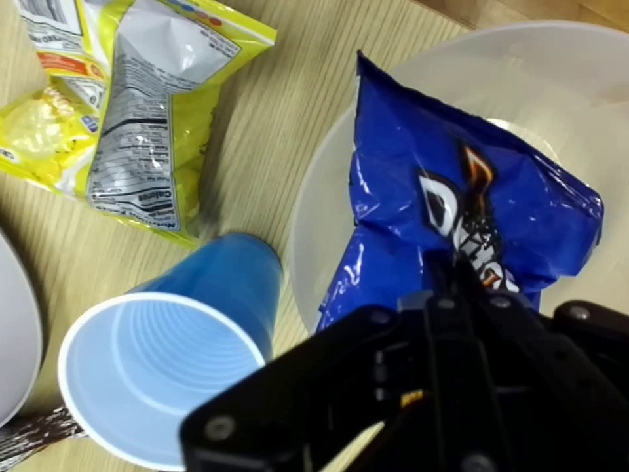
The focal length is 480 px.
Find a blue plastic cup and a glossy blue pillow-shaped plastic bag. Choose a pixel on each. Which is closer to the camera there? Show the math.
Blue plastic cup: at (170, 341), depth ≈ 28.0 cm
Glossy blue pillow-shaped plastic bag: at (458, 189), depth ≈ 15.3 cm
Compare the depths: 15.3 < 28.0
Closer to the camera: glossy blue pillow-shaped plastic bag
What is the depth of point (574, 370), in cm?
9.3
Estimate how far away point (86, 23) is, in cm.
21.3
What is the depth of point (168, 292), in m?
0.199
